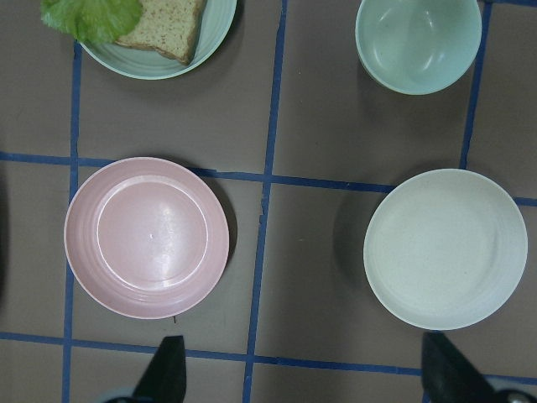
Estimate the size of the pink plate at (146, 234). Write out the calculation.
True size ≈ 20.2 cm
Edges: (88, 179), (204, 296)
Size in the image = √((204 - 88)² + (296 - 179)²) = 165 px
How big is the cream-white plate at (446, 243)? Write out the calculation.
True size ≈ 19.9 cm
Edges: (371, 286), (519, 212)
Size in the image = √((519 - 371)² + (286 - 212)²) = 165 px
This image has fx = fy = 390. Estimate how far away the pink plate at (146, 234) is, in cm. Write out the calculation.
Depth = focal length · true size / size in the image = 390 · 20.2 / 165 = 47.7 cm
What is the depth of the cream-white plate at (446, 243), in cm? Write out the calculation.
Depth = focal length · true size / size in the image = 390 · 19.9 / 165 = 47.0 cm
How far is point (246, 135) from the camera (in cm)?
48.6
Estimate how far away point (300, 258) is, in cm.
50.4
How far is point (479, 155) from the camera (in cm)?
48.8
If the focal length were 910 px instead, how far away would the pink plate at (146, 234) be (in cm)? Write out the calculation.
Depth = focal length · true size / size in the image = 910 · 20.2 / 165 = 111.4 cm
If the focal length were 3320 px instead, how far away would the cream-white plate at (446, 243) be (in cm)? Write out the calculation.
Depth = focal length · true size / size in the image = 3320 · 19.9 / 165 = 400.4 cm
